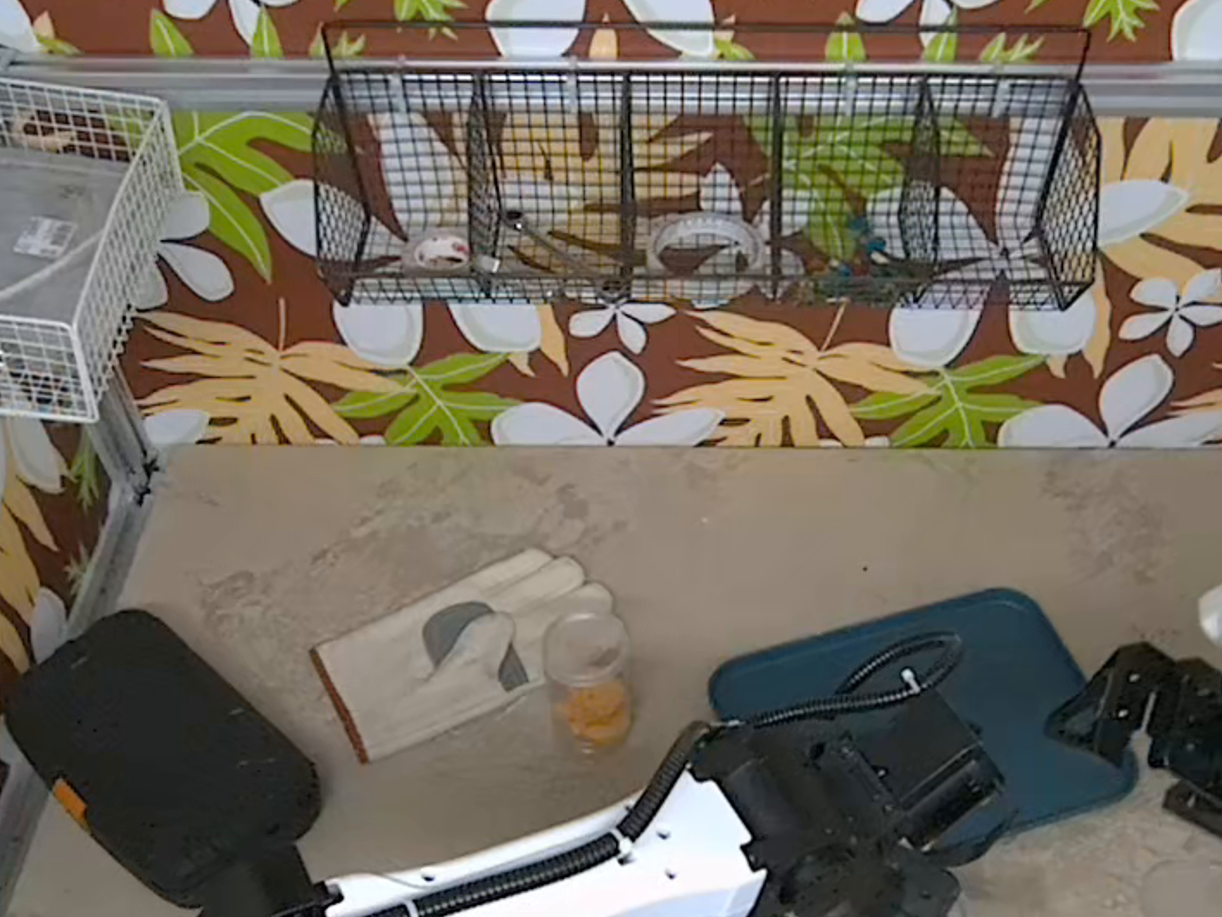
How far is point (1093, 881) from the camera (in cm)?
96.3
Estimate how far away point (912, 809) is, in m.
0.619
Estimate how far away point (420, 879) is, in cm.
49.0
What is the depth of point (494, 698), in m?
1.052
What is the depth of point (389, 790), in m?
1.017
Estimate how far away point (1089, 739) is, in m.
0.660
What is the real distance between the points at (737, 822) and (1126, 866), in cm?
53.9
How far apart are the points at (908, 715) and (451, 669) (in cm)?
53.5
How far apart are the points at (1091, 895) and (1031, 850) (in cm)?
5.4
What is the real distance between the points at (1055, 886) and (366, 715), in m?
0.561
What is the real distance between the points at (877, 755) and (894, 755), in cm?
0.8
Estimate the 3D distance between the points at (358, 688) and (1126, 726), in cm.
64.1
